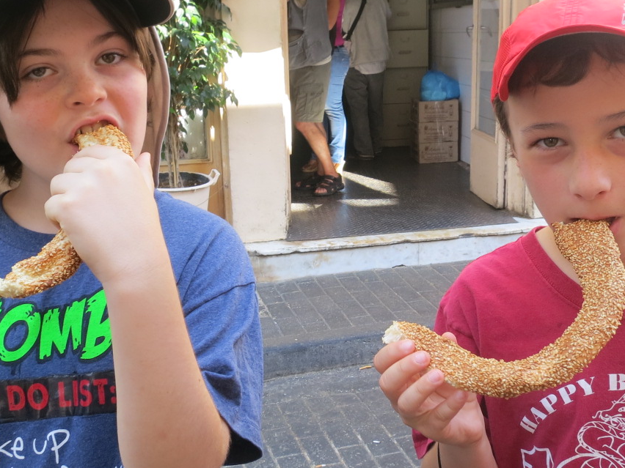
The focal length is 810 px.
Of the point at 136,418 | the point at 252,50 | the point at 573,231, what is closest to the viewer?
the point at 136,418

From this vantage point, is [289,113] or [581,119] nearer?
[581,119]

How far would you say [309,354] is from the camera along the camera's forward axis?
533 centimetres

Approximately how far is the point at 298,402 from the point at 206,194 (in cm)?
220

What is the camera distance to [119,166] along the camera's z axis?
3.89ft

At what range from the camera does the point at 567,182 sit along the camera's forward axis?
1.34 m

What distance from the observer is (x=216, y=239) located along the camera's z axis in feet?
4.92

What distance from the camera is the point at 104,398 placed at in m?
1.37

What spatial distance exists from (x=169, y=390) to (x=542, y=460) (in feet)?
2.27

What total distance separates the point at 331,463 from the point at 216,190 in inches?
133

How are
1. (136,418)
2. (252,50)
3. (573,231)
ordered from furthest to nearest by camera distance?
(252,50)
(573,231)
(136,418)

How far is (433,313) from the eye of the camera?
18.9 ft

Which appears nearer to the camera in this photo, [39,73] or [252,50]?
[39,73]

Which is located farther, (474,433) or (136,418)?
(474,433)

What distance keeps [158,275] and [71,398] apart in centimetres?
38

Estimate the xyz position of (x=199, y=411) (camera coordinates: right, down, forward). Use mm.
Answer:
(-164, 259, 1177)

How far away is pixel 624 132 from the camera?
1.33 m

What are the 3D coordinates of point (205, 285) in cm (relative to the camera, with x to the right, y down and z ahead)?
(-19, 9, 142)

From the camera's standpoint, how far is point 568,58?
1.32 m

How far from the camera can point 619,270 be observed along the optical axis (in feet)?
4.31

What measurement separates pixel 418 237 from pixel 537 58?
565cm

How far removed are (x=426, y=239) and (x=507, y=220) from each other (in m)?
0.94

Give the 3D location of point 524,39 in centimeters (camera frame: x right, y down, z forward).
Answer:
(34, -31, 132)
